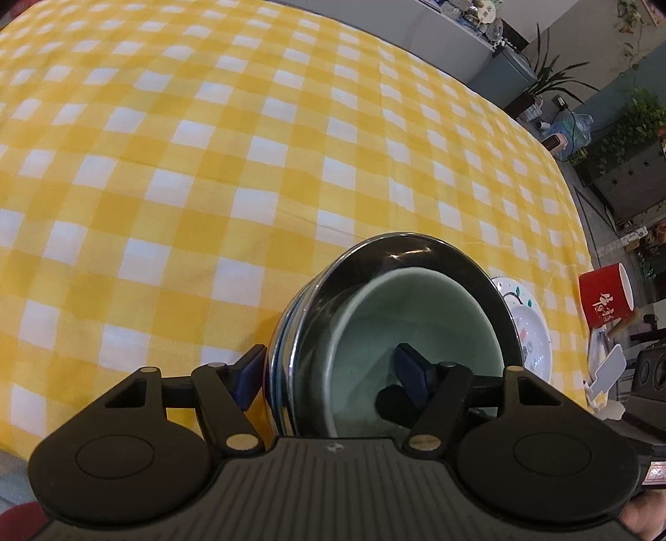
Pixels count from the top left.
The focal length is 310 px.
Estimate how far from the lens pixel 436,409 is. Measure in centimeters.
7.1 cm
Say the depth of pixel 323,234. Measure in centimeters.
23.1 cm
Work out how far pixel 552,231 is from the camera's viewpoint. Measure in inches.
16.6 in
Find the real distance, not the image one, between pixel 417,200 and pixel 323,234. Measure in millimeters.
115 mm
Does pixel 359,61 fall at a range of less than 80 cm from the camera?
yes
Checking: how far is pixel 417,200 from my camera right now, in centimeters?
29.0 cm
